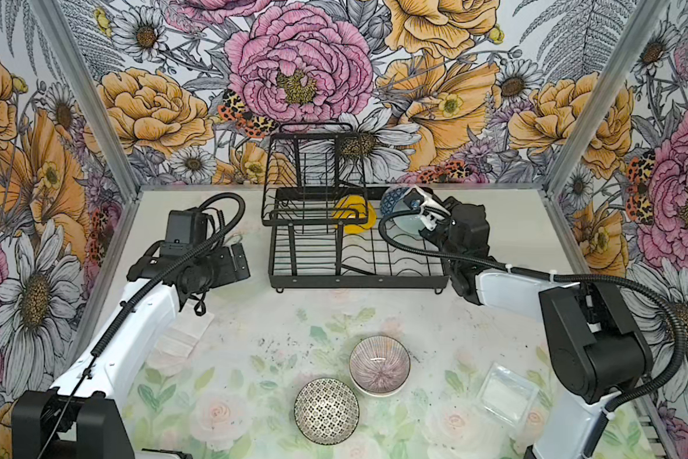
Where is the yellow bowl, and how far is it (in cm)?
(355, 209), 82.4 cm
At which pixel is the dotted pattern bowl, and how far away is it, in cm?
(327, 412), 84.5 cm
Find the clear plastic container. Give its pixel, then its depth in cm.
(505, 396), 87.4 cm
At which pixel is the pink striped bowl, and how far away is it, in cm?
(379, 365), 87.6 cm
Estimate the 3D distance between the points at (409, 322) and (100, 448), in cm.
69.6
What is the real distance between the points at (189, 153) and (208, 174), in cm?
8.2
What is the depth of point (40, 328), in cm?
88.0
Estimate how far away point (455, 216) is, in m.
0.763
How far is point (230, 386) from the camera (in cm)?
89.2
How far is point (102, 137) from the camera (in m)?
1.105
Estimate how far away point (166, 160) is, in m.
1.216
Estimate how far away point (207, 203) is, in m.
0.764
